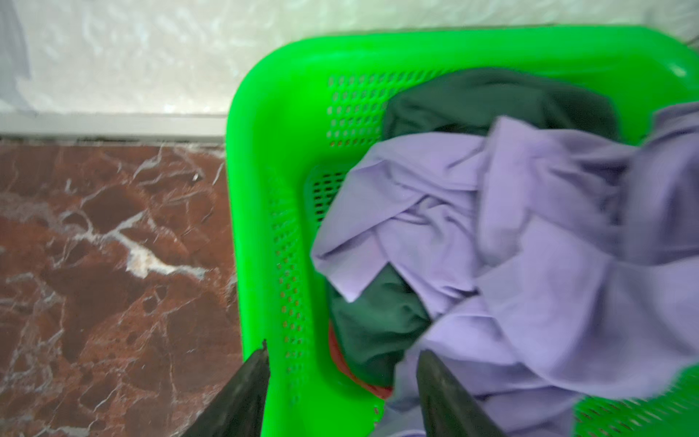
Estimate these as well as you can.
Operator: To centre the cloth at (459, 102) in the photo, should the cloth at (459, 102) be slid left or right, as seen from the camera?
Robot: left
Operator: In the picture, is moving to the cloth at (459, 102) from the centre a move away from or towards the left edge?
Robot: away from
